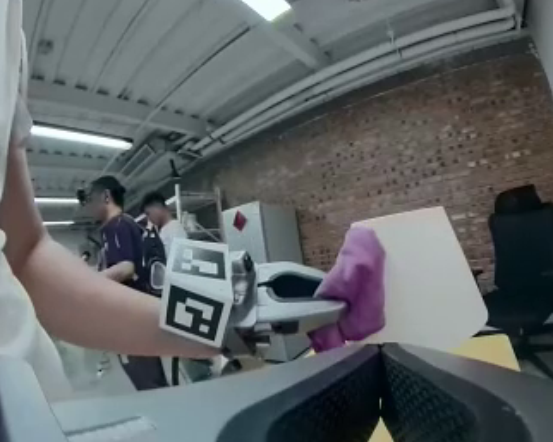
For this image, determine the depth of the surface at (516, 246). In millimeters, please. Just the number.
1189
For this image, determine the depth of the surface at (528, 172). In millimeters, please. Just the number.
1316
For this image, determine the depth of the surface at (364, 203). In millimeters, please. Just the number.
2319
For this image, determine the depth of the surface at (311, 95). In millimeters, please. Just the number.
2418
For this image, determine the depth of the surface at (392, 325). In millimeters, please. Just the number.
261
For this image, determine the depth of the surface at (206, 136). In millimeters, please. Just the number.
3303
